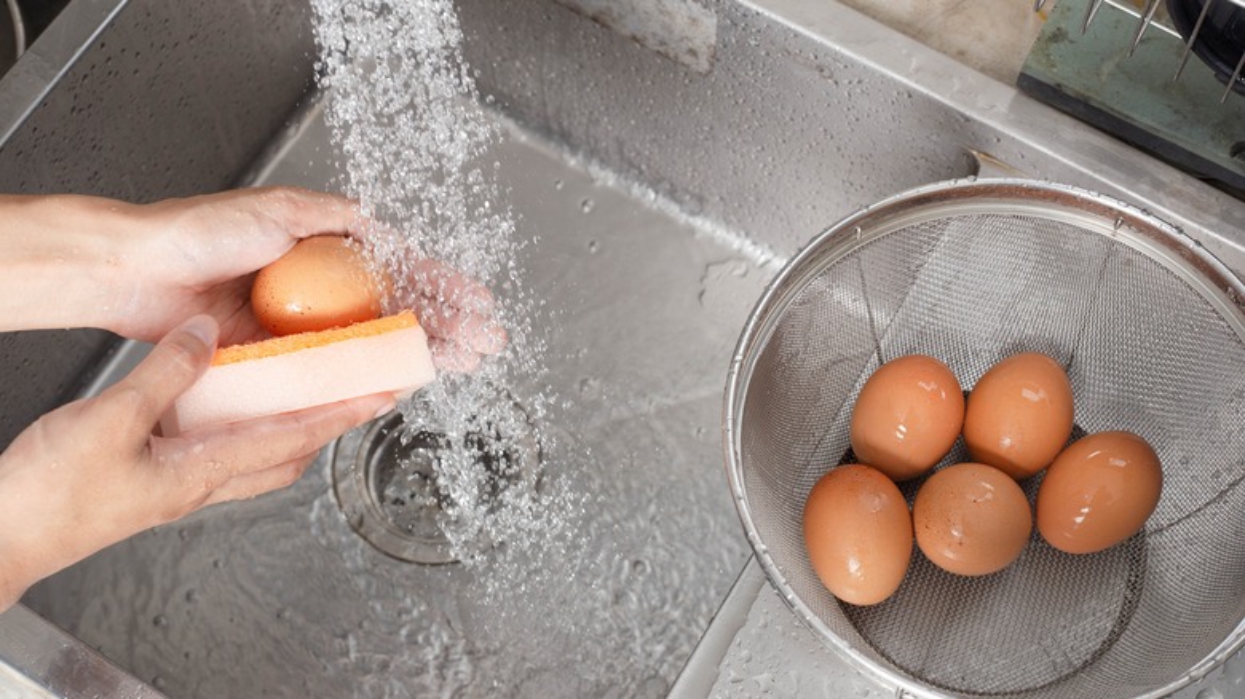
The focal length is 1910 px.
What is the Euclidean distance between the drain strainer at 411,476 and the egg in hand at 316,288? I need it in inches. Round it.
7 inches

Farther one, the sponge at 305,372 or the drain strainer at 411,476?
The drain strainer

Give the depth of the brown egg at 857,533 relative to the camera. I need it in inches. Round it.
29 inches

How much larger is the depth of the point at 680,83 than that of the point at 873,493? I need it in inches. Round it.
6 inches

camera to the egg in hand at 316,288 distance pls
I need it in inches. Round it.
32 inches

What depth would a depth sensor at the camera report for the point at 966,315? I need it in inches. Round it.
32 inches

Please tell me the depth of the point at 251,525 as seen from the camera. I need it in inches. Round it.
37 inches

